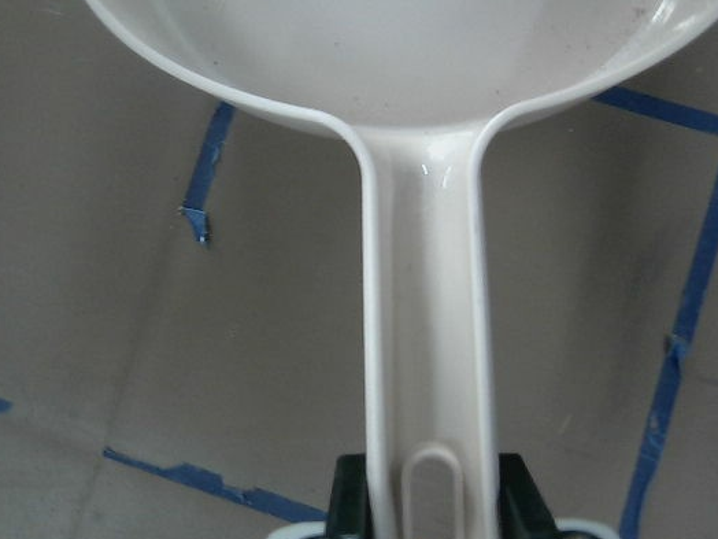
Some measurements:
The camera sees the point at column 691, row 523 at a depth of 27.6 centimeters.
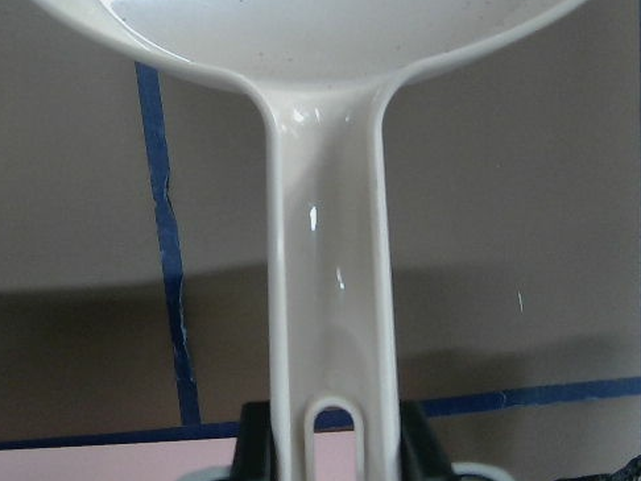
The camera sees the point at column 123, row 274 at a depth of 30.0 centimeters.
